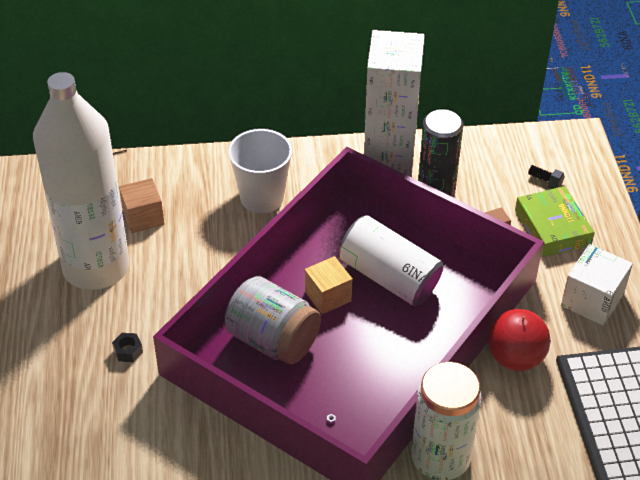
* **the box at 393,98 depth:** 1.62 meters
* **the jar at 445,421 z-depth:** 1.32 meters
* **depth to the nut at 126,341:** 1.54 meters
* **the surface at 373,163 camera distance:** 1.66 meters
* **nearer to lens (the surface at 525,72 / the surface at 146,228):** The surface at 146,228
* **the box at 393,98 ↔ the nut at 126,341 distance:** 0.46 meters
